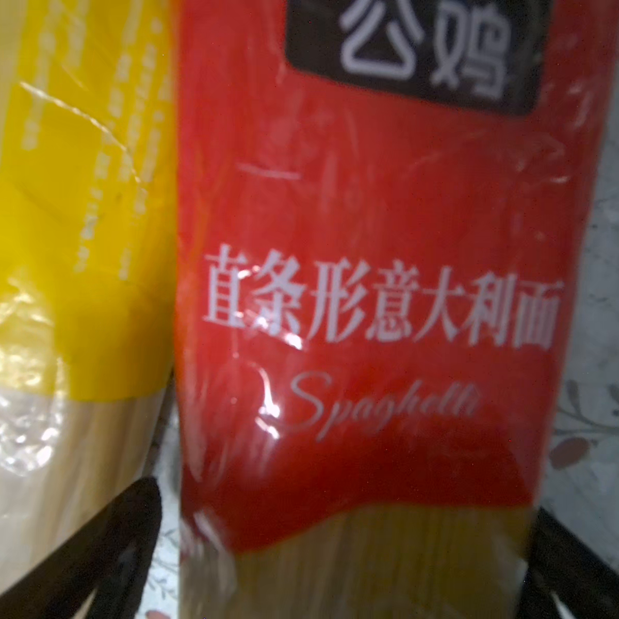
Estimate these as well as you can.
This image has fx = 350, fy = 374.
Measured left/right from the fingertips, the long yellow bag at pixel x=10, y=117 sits 5.8 cm left.
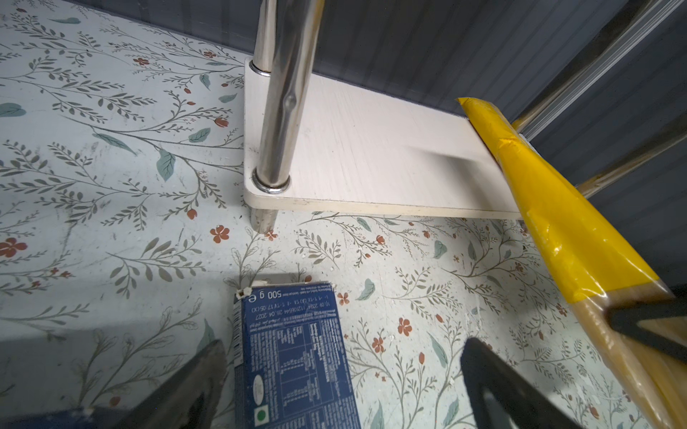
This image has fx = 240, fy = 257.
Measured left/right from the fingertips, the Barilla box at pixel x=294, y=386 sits 3.1 cm left.
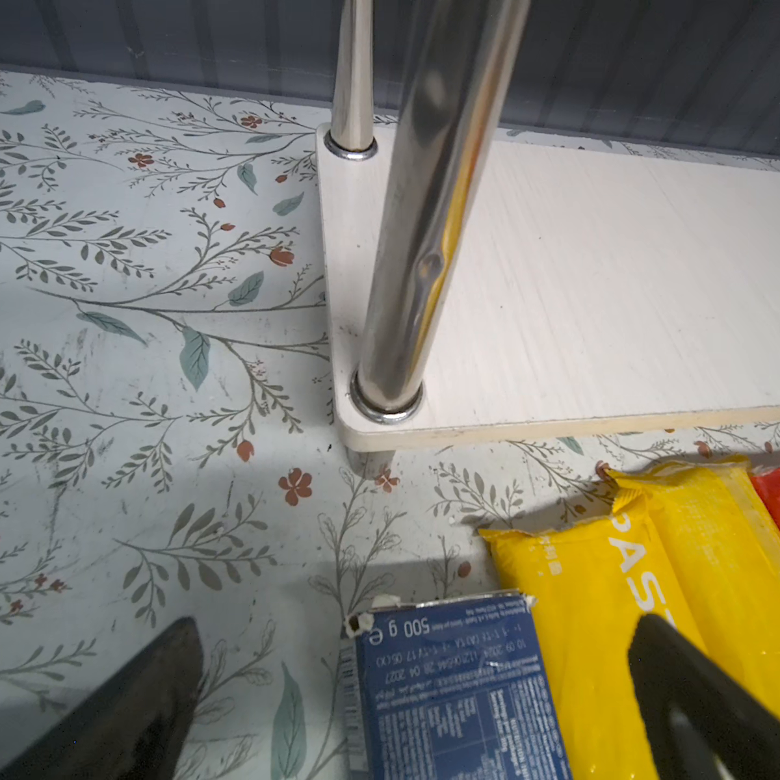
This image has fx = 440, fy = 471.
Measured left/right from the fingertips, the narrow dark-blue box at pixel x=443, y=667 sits 1.0 cm right.
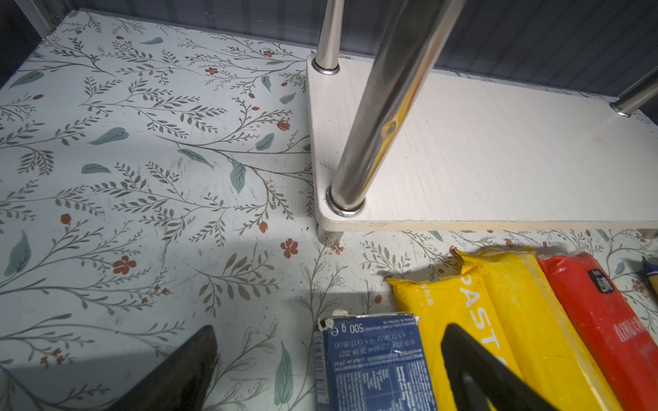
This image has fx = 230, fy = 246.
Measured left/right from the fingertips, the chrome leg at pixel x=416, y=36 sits 2.9 cm right.
